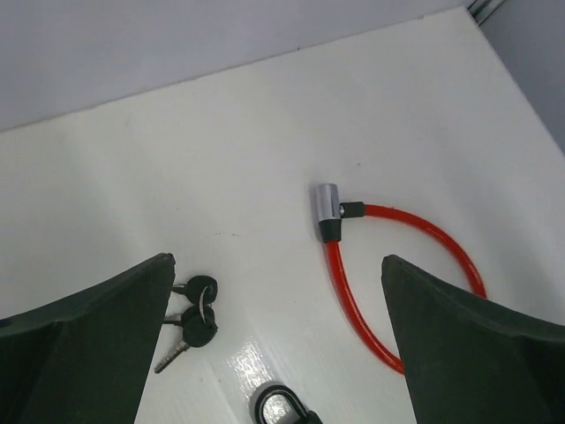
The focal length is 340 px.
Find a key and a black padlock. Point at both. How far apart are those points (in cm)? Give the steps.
Key: at (199, 284), depth ≈ 31.4 cm
Black padlock: at (279, 389), depth ≈ 30.3 cm
Difference in the image plane ≈ 11.7 cm
Depth difference = 31.4 - 30.3 = 1.1 cm
Distance = √(difference in the image plane² + depth difference²) = √(11.7² + 1.1²) = 11.8 cm
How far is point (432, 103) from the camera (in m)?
0.468
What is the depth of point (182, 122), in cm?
35.9
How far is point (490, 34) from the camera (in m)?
0.582
